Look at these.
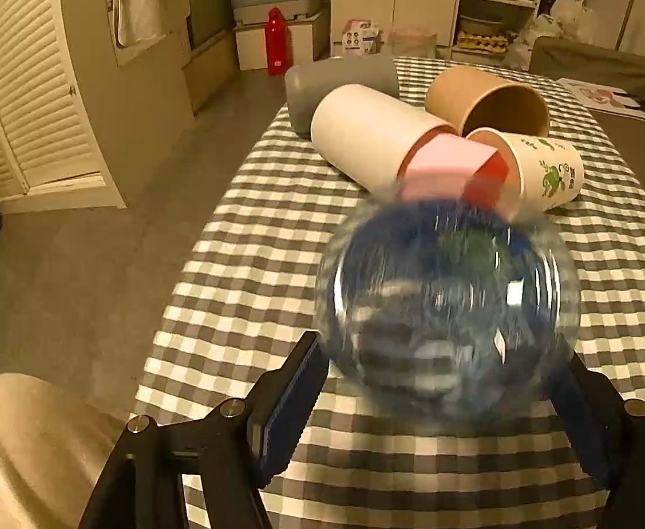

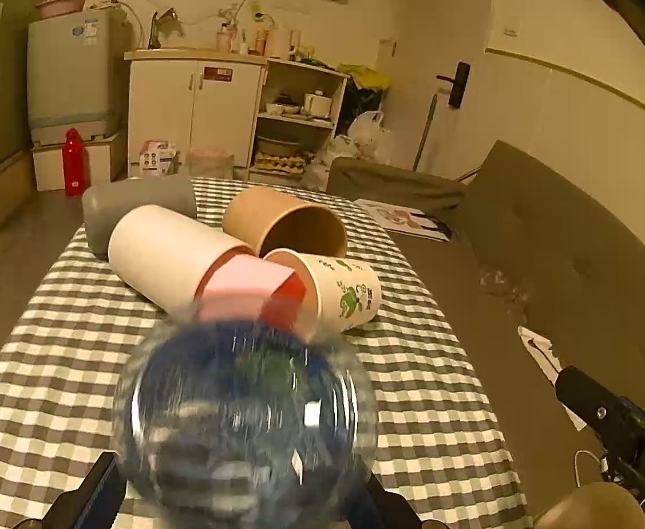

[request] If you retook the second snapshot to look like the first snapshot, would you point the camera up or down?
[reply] Down
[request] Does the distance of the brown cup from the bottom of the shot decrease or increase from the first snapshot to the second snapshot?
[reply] Decrease
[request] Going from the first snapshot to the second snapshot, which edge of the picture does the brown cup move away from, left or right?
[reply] Right
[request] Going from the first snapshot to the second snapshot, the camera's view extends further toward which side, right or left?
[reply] Right
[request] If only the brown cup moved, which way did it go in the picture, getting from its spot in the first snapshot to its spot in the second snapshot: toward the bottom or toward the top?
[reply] Toward the bottom
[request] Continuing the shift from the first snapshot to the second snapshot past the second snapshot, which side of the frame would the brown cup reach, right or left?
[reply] Left
